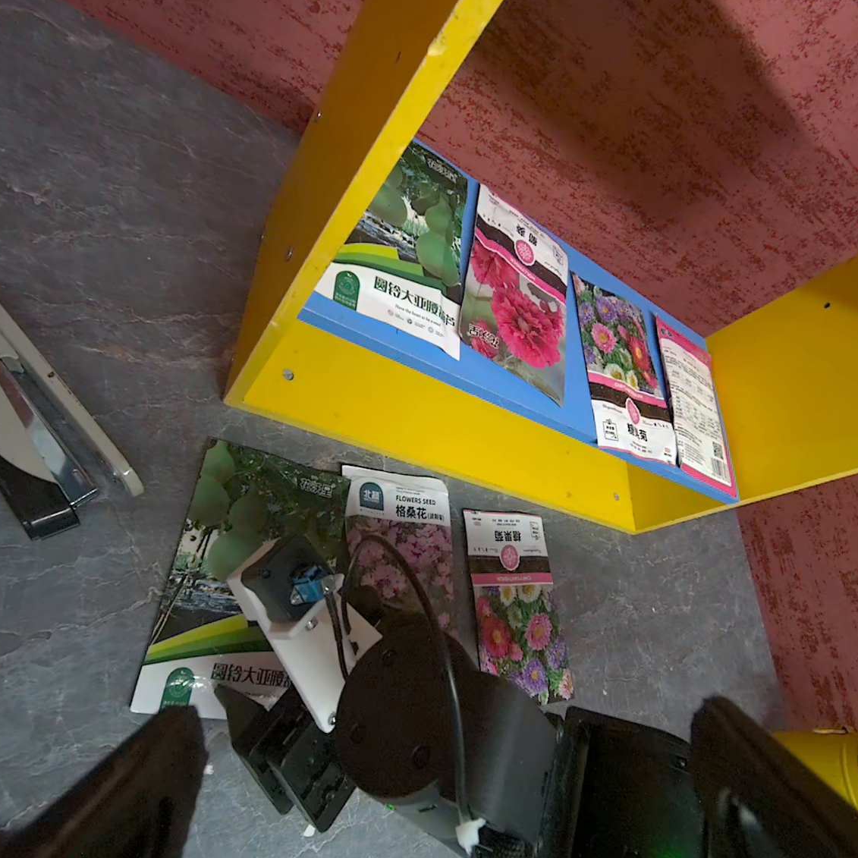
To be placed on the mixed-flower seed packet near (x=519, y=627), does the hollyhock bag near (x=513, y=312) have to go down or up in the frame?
Down

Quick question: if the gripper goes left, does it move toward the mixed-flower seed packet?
No

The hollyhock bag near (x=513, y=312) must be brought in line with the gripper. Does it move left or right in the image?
Left

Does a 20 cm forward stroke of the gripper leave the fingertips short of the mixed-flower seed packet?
Yes

